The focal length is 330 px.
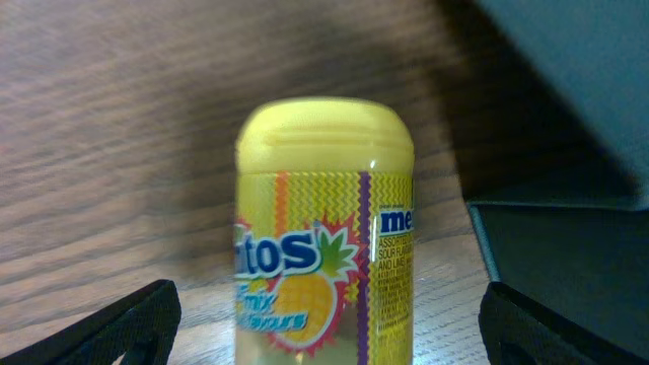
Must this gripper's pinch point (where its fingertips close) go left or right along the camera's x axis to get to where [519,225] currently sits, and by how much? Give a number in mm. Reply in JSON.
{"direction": "right", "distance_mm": 65}

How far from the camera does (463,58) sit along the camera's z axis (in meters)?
0.144

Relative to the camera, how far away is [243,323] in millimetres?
91

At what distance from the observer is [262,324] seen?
8.5cm

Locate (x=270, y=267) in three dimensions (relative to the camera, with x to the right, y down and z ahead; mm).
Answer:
(-15, 22, 84)

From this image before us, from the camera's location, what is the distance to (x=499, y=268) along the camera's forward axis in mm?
134

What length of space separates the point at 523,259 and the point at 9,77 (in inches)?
8.58

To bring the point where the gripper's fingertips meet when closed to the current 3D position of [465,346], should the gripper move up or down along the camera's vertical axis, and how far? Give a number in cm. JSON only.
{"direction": "down", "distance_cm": 3.6}

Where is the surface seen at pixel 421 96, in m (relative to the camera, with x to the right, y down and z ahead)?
(0.041, -0.038, 0.143)

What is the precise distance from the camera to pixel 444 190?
14.2 centimetres

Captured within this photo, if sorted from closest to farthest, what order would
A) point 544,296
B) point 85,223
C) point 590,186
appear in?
point 590,186, point 544,296, point 85,223

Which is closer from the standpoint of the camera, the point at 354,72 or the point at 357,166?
the point at 357,166

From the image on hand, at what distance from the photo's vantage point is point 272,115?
90mm

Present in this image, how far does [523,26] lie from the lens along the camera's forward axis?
0.260ft

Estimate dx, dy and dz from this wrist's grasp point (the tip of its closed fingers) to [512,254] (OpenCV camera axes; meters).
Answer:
(0.069, -0.008, 0.024)

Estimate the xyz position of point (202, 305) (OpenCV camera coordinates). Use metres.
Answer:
(-0.053, 0.052, 0.138)

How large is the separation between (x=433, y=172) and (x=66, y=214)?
15.8cm

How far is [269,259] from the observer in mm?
85

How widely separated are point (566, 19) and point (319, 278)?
0.284 feet

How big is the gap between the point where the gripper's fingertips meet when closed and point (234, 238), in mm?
59

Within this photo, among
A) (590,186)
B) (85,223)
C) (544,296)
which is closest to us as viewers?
(590,186)

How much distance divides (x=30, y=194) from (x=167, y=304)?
99 millimetres

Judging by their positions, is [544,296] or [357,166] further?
[544,296]

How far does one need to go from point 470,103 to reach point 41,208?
18.9 centimetres

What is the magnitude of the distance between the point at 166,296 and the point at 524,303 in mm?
92

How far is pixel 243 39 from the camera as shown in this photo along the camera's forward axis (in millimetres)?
142

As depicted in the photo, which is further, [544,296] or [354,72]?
[354,72]
